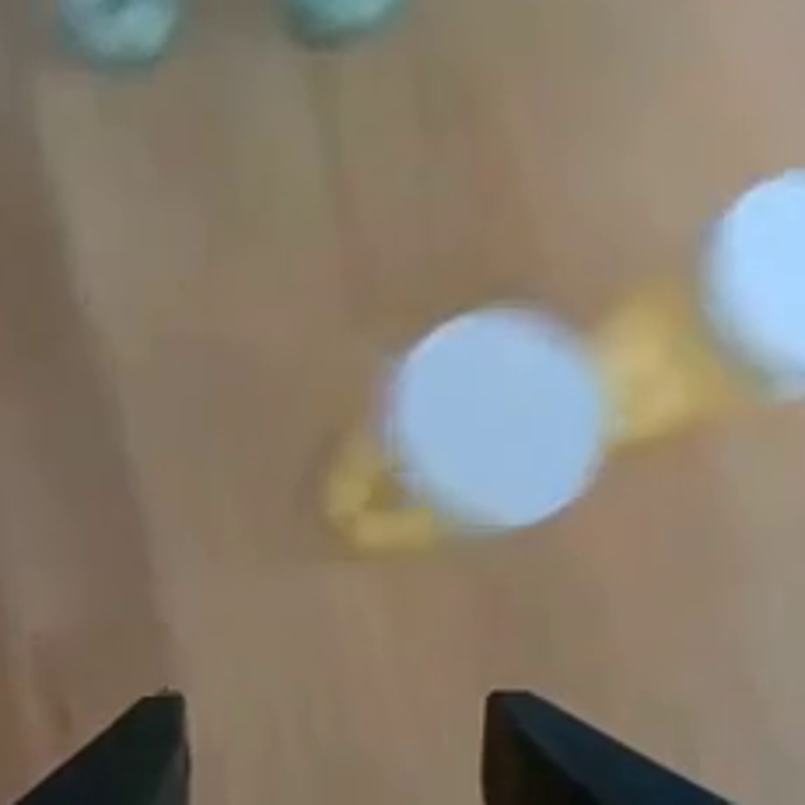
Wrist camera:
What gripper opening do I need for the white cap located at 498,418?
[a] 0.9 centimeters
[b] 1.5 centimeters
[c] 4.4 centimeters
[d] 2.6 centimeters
[d]
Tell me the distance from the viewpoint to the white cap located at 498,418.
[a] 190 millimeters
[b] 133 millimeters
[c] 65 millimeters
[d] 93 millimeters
[b]
